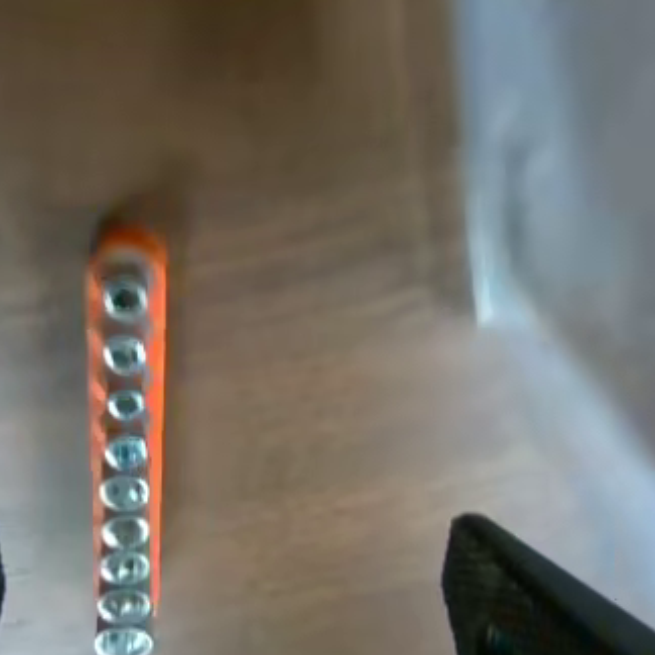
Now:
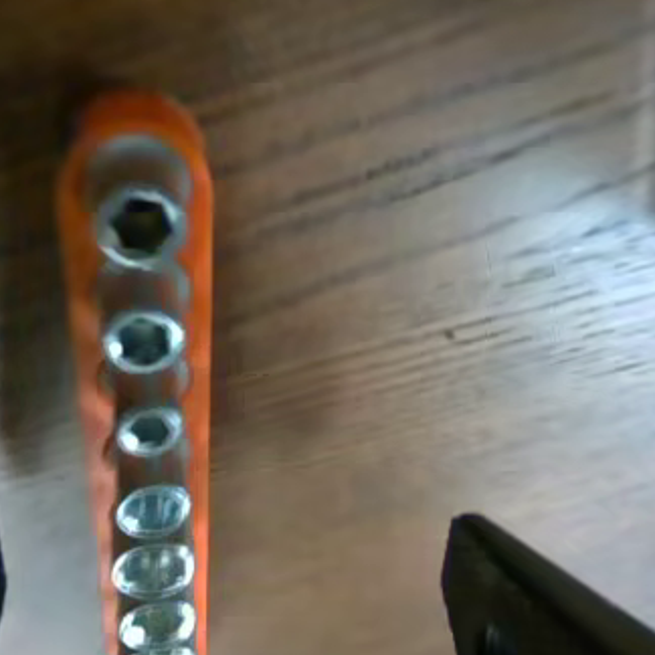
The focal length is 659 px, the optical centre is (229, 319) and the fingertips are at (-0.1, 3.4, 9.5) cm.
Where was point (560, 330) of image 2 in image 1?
[383, 370]
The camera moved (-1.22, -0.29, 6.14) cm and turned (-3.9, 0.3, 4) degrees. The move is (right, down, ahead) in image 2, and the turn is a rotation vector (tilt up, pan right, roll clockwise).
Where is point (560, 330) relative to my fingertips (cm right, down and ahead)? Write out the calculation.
In image 1: (383, 370)
Lens distortion: small
Corrected for the turn = (383, 370) rotated by (3.9, -0.3, -4) degrees = (381, 314)
Parallax in x = 381 - 560 = -179 px
Pixels from centre = 381 - 229 = 152 px
Depth = (focal length * move right - pixels from centre * move ahead) / parallax = (659 * (-1.22) - 152 * 6.14) / (-179) = (-803.98 - 933.28) / (-179) = -1737.26 / (-179) = 9.7 cm
Right of the camera = (x - centre x) * depth / focal length = (560 - 229) * 9.7 / 659 = 4.9 cm
Down from the camera = (y - centre y) * depth / focal length = (330 - 319) * 9.7 / 659 = 0.2 cm
Offset = (right, down, depth) - fingertips = (4.9, 0.2, 9.7) - (-0.1, 3.4, 9.5) = (5.0, -3.2, 0.2) cm
If I closed now, would that point be between the fingertips? no
